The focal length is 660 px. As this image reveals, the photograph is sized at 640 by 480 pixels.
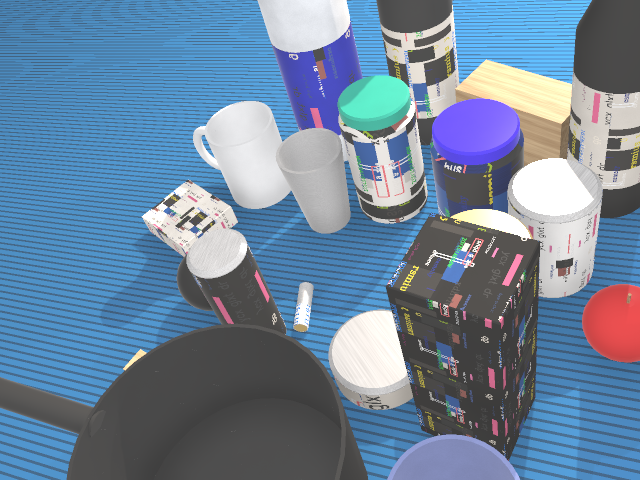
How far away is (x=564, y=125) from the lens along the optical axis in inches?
25.40

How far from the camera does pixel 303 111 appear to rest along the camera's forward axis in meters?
0.742

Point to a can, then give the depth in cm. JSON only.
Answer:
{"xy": [233, 280], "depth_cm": 54.2}

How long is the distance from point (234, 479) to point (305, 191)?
0.909 ft

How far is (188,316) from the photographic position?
684mm

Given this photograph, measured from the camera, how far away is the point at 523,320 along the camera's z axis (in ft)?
1.372

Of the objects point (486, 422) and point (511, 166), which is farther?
point (511, 166)

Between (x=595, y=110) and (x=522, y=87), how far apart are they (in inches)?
5.35

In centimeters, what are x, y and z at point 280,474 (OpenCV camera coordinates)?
(-3.3, 19.3, 54.5)

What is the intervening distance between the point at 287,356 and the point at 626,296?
0.271m

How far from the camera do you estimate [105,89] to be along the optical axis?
1.021 metres

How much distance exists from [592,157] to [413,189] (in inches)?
6.69

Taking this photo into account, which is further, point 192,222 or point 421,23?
point 192,222

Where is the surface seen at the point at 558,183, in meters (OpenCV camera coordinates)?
(0.196, -0.046, 0.543)

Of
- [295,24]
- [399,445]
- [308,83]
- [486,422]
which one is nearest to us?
[486,422]

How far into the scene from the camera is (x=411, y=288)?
1.297 ft

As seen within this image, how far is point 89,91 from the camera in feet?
3.371

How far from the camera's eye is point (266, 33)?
1.022 metres
